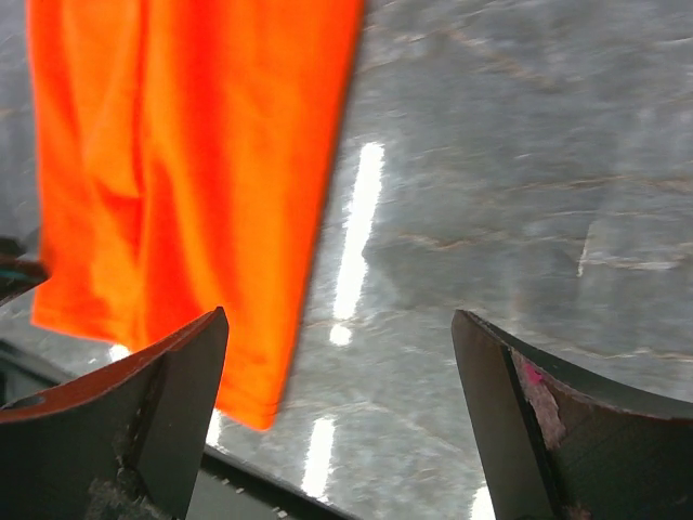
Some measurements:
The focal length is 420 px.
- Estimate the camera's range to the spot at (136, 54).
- The depth is 0.222 m.
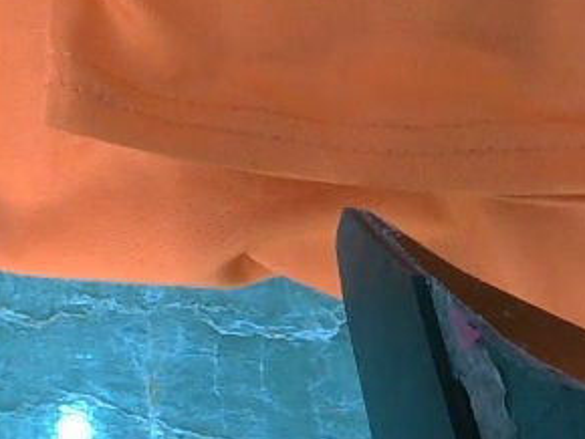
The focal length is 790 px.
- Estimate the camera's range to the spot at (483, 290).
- The depth is 0.109 m.
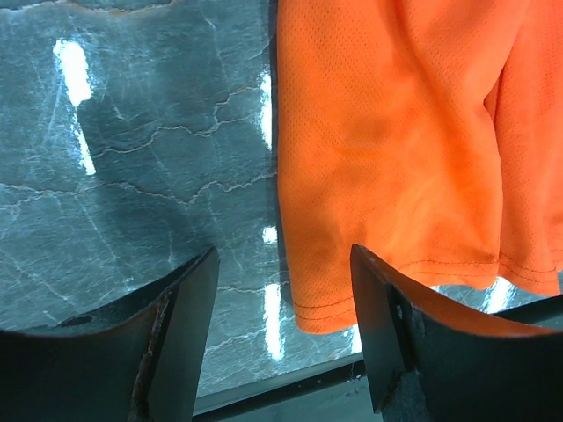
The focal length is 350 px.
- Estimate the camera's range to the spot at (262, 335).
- The depth is 0.182 m.
